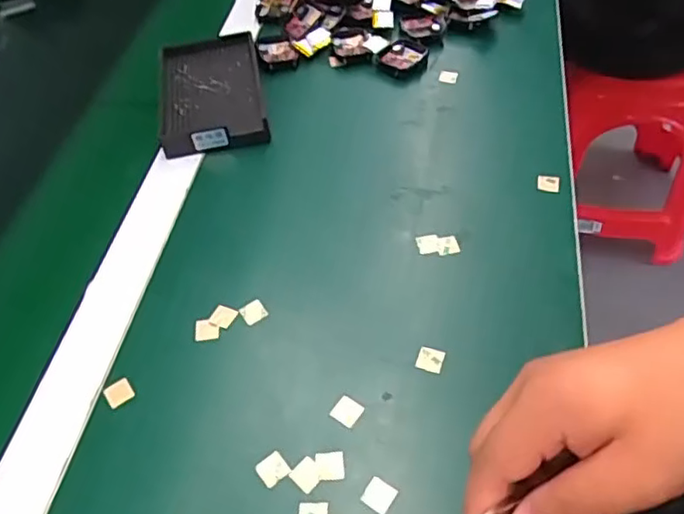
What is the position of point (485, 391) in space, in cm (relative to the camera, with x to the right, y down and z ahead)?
(8.7, 8.2, 36.7)

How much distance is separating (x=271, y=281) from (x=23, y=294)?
0.308m

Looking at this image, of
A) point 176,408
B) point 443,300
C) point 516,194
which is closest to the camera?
point 176,408

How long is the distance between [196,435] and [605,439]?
0.739 feet

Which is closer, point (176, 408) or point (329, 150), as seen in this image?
point (176, 408)

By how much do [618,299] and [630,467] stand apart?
1079mm

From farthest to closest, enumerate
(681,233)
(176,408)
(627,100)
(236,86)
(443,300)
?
(681,233) → (627,100) → (236,86) → (443,300) → (176,408)

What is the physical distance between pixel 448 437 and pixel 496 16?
42.2cm

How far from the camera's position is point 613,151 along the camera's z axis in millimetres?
1478

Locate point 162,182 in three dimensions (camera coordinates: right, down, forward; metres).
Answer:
(-0.146, -0.060, 0.491)

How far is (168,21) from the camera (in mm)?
1551

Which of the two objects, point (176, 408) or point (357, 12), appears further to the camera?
point (357, 12)

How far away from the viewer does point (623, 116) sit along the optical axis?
1.058m

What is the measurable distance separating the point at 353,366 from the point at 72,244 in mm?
348

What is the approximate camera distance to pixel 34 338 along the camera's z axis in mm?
607

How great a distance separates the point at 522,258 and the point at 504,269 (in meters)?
0.016

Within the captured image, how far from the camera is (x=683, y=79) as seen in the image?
1006 millimetres

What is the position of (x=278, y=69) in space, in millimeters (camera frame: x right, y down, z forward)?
(-60, -177, 570)

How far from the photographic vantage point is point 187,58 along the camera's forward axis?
574 mm

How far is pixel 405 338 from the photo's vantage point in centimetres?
39.0

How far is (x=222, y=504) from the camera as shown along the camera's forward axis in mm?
333

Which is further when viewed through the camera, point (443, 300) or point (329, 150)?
point (329, 150)

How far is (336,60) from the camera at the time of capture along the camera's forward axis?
56.9cm
